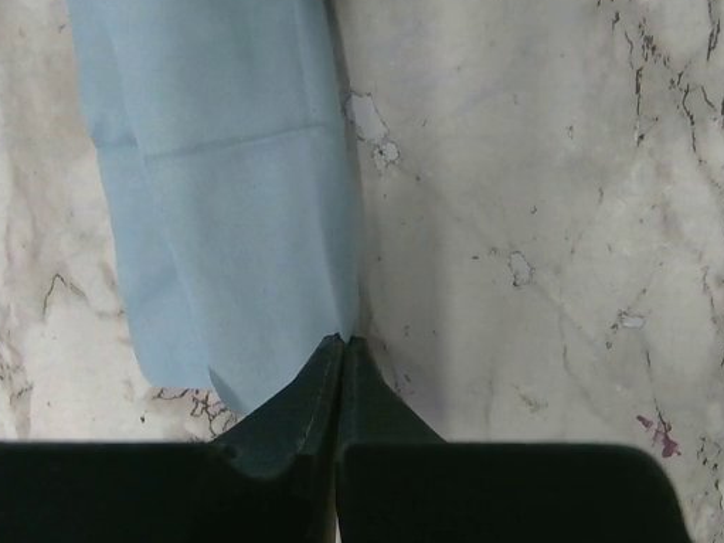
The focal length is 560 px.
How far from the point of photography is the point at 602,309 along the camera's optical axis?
0.138 m

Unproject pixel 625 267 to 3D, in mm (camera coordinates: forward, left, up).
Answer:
(135, -65, 1)

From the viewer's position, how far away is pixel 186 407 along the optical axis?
171mm

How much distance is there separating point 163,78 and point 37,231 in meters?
0.063

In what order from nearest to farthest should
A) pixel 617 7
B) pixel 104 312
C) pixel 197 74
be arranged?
pixel 617 7 < pixel 197 74 < pixel 104 312

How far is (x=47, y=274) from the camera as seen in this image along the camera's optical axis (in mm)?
170

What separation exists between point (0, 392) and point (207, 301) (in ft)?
0.284

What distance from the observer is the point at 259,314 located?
0.158 metres

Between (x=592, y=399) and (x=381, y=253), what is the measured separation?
0.222 feet

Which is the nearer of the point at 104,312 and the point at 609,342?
the point at 609,342

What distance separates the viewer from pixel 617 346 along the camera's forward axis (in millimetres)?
140

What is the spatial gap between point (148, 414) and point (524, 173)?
133mm

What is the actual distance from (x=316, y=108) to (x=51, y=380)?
124 millimetres

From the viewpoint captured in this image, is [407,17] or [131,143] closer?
[407,17]

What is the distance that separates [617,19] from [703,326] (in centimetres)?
7.6

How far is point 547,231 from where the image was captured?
0.137m

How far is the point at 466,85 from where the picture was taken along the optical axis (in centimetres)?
13.2

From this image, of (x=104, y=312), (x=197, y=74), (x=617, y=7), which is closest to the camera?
(x=617, y=7)

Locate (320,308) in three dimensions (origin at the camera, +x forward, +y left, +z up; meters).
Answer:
(0.152, 0.011, -0.010)

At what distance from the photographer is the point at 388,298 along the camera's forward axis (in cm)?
14.9

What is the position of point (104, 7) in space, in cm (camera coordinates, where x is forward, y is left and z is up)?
(14.5, 6.7, 6.9)

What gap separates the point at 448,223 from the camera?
0.463 ft
